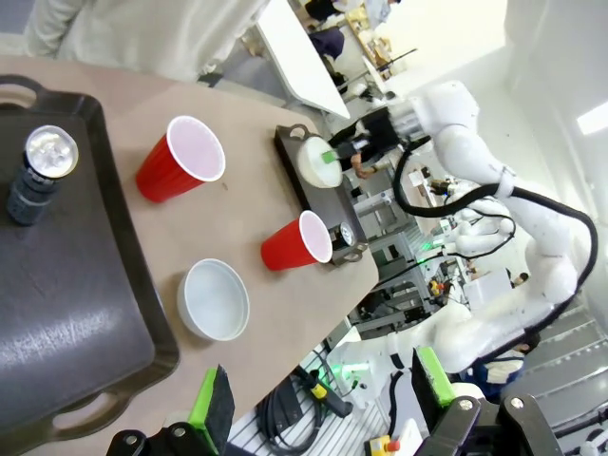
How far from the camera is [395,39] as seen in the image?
336.9 cm

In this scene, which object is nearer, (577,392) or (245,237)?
(245,237)

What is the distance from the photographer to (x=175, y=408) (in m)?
0.365

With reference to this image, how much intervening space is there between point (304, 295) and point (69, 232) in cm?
47.8

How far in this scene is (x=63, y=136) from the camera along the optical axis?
9.12 inches

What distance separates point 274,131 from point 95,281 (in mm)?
580

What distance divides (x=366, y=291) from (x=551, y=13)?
3.209m

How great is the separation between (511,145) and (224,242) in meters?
4.081

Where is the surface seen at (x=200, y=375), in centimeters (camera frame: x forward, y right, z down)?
(41.8, -14.6, 17.2)

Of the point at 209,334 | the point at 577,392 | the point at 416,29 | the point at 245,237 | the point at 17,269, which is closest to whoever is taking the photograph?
the point at 17,269

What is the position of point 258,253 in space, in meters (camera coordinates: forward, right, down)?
(0.613, -0.094, 0.013)

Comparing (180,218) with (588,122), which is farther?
(588,122)

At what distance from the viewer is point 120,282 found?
355 millimetres

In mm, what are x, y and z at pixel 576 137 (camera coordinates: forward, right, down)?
(2575, 2644, -1084)

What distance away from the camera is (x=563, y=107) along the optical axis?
2586 millimetres

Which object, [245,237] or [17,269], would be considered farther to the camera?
[245,237]

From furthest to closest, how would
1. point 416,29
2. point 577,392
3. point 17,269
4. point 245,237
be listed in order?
1. point 416,29
2. point 577,392
3. point 245,237
4. point 17,269

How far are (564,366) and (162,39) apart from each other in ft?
12.492

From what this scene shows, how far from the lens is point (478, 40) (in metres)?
3.026

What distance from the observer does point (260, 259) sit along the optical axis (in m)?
0.614

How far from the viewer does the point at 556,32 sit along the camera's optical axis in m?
2.126

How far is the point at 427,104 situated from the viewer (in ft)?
1.804

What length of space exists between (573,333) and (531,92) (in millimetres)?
2724
